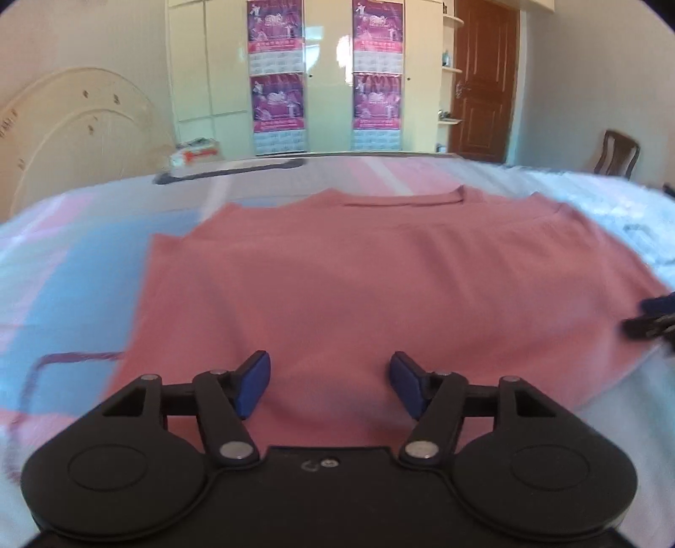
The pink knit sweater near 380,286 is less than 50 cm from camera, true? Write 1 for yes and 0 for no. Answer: 1
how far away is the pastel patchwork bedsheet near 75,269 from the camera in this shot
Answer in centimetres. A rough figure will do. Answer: It's about 26 cm away.
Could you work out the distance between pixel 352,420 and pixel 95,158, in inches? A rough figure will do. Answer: roughly 58 in
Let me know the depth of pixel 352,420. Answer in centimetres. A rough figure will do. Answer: Depth: 14 cm.
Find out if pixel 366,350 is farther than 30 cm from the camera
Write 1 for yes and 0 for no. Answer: 0
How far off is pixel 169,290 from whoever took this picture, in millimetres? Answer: About 215 mm.
